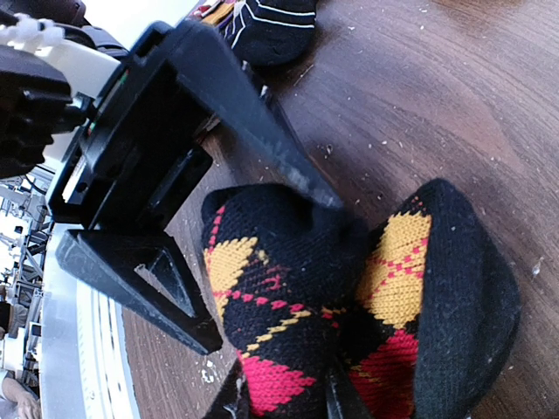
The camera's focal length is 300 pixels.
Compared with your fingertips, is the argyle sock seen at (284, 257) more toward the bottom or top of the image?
top
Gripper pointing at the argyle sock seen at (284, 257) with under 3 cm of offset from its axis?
no
